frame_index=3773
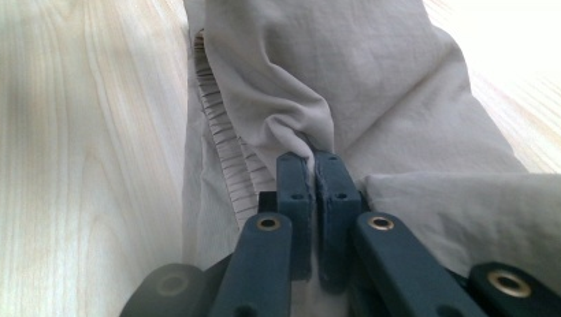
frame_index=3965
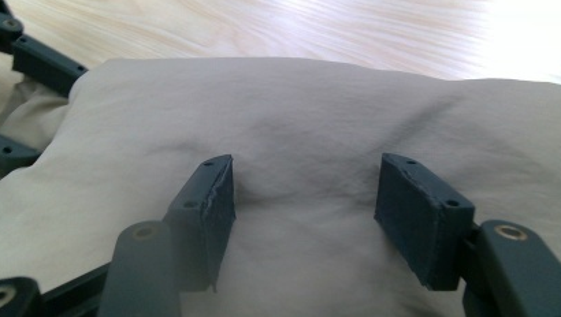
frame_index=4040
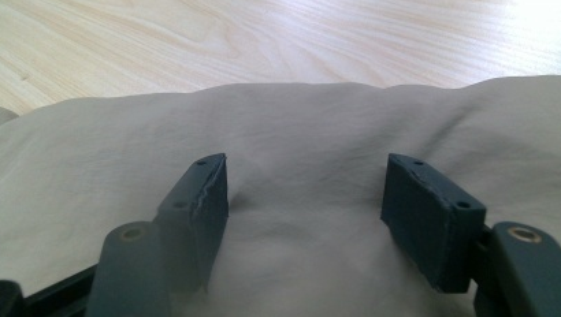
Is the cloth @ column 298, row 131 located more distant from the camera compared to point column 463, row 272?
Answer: Yes.
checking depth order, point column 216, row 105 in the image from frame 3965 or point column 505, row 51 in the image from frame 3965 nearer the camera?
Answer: Point column 216, row 105 in the image from frame 3965.
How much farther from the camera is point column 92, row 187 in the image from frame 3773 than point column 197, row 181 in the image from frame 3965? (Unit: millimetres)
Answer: 65mm.
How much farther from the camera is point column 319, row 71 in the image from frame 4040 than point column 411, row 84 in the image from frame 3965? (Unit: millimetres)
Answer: 29mm.
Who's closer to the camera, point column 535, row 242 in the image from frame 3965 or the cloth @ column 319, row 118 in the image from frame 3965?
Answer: Point column 535, row 242 in the image from frame 3965.
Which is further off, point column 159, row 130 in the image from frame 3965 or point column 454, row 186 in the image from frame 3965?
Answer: Point column 159, row 130 in the image from frame 3965.
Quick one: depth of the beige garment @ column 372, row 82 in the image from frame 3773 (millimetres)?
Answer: 133mm.
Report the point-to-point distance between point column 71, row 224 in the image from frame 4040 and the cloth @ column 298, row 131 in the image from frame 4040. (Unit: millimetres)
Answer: 107mm.
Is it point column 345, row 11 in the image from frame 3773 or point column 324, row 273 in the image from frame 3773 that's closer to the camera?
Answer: Point column 324, row 273 in the image from frame 3773.
